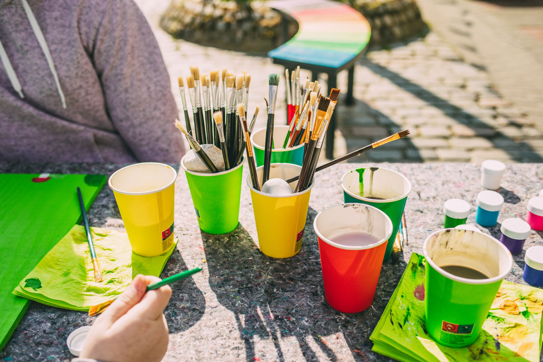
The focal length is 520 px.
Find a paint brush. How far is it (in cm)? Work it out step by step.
Location: (358, 151)
Opposite edges: (286, 181), (408, 131)
Apparent size = sqrt((408 - 286)^2 + (181 - 131)^2) = 132 px
Real size ≈ 15.1 cm
Depth = focal length * real size / apparent size = 520 * 15.1 / 132 = 59.5 cm
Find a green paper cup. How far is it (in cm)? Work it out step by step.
Location: (457, 290)
Opposite edges: (448, 346), (472, 230)
Apparent size = sqrt((472 - 448)^2 + (346 - 230)^2) = 118 px
Real size ≈ 11.7 cm
Depth = focal length * real size / apparent size = 520 * 11.7 / 118 = 51.6 cm
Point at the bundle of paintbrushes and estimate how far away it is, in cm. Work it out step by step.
Location: (215, 119)
Opposite edges: (214, 172), (217, 70)
Apparent size = sqrt((217 - 214)^2 + (172 - 70)^2) = 102 px
Real size ≈ 12.3 cm
Depth = focal length * real size / apparent size = 520 * 12.3 / 102 = 62.7 cm
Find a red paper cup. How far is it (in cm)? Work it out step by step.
Location: (351, 260)
Opposite edges: (348, 312), (353, 203)
Apparent size = sqrt((353 - 348)^2 + (312 - 203)^2) = 109 px
Real size ≈ 11.7 cm
Depth = focal length * real size / apparent size = 520 * 11.7 / 109 = 55.8 cm
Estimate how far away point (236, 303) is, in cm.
58.4
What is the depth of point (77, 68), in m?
0.850
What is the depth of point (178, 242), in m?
0.677
